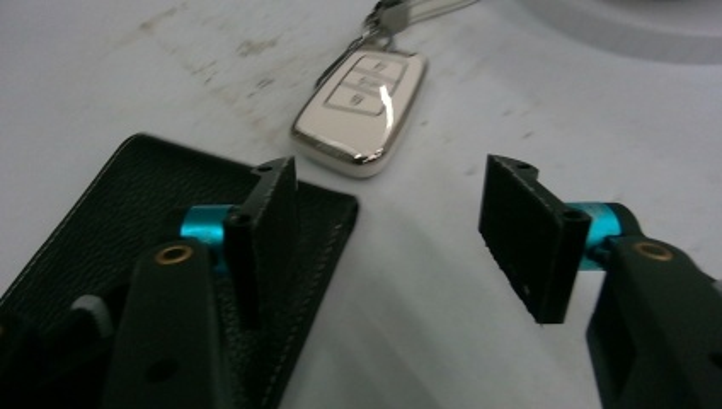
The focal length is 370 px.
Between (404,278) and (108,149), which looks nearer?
(404,278)

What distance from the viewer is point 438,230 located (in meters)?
0.139

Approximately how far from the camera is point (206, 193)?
0.140 meters

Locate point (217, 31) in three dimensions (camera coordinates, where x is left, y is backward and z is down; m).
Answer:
(0.082, -0.212, -0.099)

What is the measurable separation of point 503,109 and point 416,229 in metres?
0.073

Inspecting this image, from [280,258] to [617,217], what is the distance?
7.8cm

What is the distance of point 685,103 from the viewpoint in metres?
0.162

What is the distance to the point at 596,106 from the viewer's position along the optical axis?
16.4 centimetres

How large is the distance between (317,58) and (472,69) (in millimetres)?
79

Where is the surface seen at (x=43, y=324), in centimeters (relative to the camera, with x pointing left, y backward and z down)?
(9.7, -11.3, 3.7)

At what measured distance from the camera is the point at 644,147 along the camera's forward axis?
151mm

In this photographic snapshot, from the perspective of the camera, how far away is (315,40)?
201 millimetres

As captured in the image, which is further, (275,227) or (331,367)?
(331,367)

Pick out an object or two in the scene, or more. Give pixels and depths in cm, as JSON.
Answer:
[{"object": "wallet", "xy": [103, 230], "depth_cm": 13.5}, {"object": "fob", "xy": [361, 106], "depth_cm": 14.7}]

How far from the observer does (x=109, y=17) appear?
8.92 inches

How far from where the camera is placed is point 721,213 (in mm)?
135

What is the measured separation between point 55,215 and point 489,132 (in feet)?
0.616

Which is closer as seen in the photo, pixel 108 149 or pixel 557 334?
pixel 557 334
